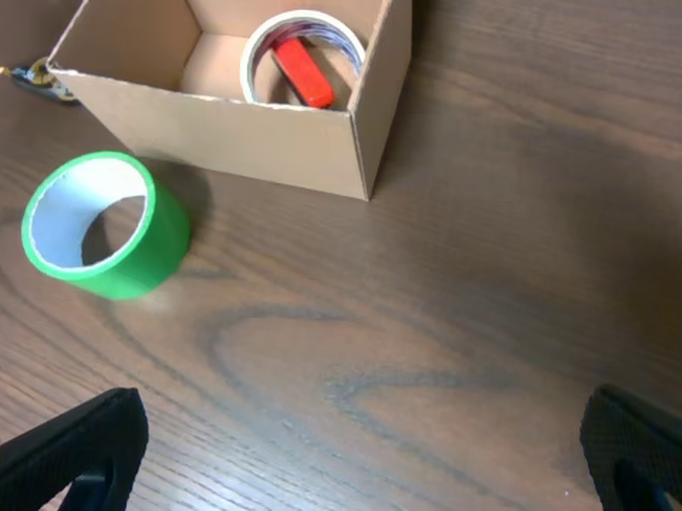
**Test item: indicate whether the pale tape roll @ x=297, y=23 is located left or right of the gripper.**
Left

**Am I to the right of the green roll @ x=104, y=178, meaning I should slide left? Answer yes or no.**
Yes

**Which way, up or down in the wrist camera picture, should the jaws move so they point straight at the pale tape roll @ x=297, y=23?**
Up

**Forward distance along the tool axis, fingertips to the green roll @ x=104, y=178?**
0.240 m

**How far is the pale tape roll @ x=297, y=23 from where the picture was taken?**
0.326 m

